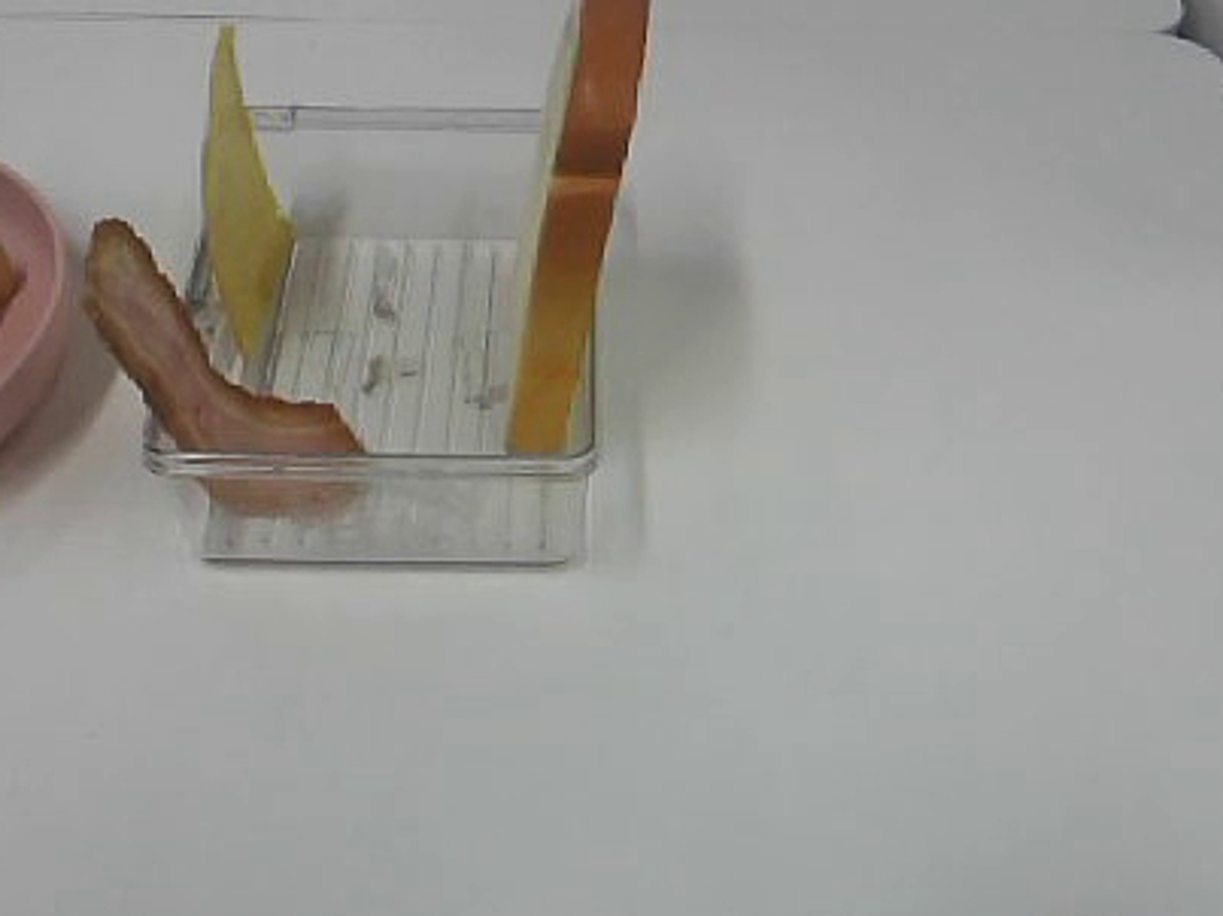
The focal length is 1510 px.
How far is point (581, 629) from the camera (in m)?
0.46
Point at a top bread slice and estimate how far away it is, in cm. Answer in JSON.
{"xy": [599, 68], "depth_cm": 41.6}
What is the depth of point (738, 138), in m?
0.63
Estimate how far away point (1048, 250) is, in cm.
57.8
